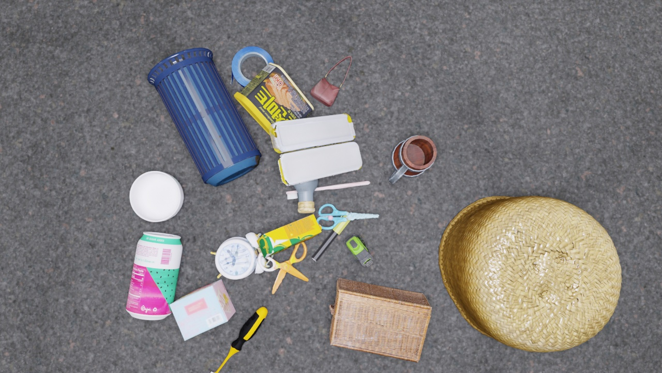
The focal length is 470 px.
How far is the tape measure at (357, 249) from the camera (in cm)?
98.6
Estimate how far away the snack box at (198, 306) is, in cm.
95.8
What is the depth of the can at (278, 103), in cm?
97.1
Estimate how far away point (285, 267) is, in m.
0.984
